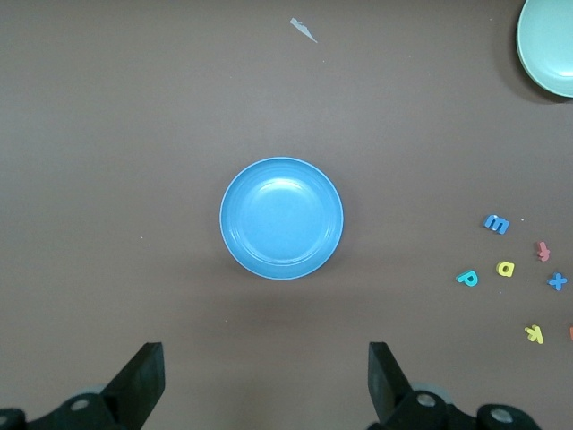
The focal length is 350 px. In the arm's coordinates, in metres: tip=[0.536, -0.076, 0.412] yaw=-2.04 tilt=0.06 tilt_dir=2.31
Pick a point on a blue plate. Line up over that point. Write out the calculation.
Blue plate: at (281, 219)
Spot straight below the gripper: (288, 220)
Error right in the picture ≈ -0.012 m
Error up in the picture ≈ 0.001 m
Picture right, in the arm's axes = (cos(yaw), sin(yaw)) = (cos(-2.04), sin(-2.04)) = (-0.452, -0.892)
Picture up, in the arm's axes = (-sin(yaw), cos(yaw)) = (0.892, -0.452)
Move = error right · picture right + error up · picture up = -0.012 · (-0.452, -0.892) + 0.001 · (0.892, -0.452) = (0.006, 0.010) m
Goal = tip + move = (0.536, -0.076) + (0.006, 0.010) = (0.542, -0.066) m
Length of the move = √(0.006² + 0.010²) = 0.012 m
Lined up before the move (within 0.02 m)? 0.012 < 0.02, so yes
